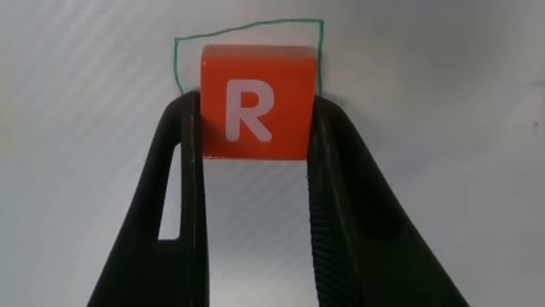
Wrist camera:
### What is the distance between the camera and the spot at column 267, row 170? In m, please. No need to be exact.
0.14 metres

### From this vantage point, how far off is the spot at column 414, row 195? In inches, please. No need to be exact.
6 inches

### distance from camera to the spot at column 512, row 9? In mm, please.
119 millimetres

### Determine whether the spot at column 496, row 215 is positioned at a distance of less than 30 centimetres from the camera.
yep

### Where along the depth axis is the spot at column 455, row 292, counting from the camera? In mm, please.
75 millimetres

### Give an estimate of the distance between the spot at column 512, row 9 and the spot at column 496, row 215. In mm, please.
69 millimetres

